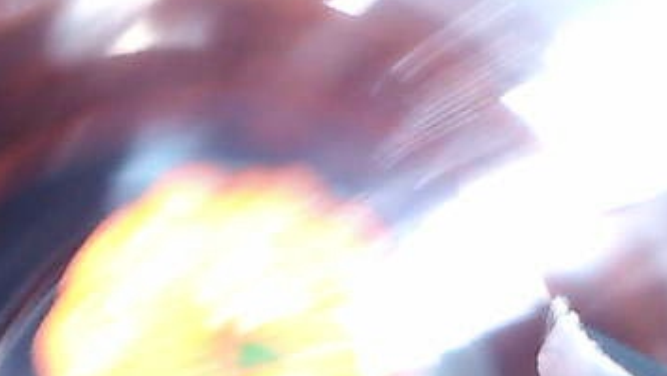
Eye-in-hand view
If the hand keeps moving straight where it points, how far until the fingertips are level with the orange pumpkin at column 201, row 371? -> 3.4 cm.
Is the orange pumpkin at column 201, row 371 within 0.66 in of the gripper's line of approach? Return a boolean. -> False
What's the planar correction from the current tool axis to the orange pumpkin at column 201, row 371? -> Left 0.9 cm; down 3.1 cm.
